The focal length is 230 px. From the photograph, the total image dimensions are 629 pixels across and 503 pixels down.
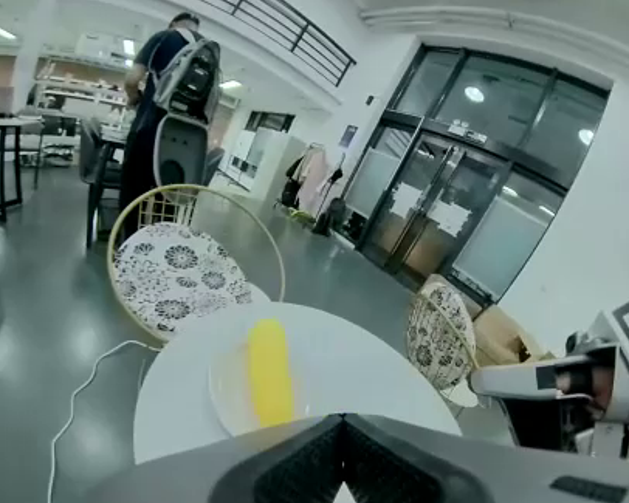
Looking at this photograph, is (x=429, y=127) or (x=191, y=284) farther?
(x=429, y=127)

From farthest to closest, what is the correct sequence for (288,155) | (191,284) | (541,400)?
(288,155), (191,284), (541,400)

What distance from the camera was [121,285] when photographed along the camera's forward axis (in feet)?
1.611

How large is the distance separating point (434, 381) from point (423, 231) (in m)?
3.441

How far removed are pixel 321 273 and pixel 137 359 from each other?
86.90 inches

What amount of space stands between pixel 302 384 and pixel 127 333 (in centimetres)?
108.2

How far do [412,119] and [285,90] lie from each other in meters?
2.668

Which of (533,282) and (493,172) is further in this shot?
(493,172)

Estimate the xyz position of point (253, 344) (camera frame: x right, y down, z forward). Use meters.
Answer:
(-0.083, 0.120, 0.289)

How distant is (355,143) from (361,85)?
141.0cm

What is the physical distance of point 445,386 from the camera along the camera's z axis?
62.5 centimetres

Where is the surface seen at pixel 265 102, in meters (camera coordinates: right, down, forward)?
(-1.251, -3.773, 5.665)

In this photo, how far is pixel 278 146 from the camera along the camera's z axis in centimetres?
519.3

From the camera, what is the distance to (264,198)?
5.117m

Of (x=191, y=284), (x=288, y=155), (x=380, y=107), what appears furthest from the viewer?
(x=288, y=155)

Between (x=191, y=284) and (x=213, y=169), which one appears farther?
(x=213, y=169)

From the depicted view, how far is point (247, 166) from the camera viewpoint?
5876 millimetres

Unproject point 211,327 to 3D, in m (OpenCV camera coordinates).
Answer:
(-0.158, 0.109, 0.330)

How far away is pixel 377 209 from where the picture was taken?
4282 mm

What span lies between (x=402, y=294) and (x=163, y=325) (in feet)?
10.833

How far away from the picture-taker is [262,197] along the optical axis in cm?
514.8

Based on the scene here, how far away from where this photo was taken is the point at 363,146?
14.997 feet

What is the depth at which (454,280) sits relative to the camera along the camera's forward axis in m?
3.241
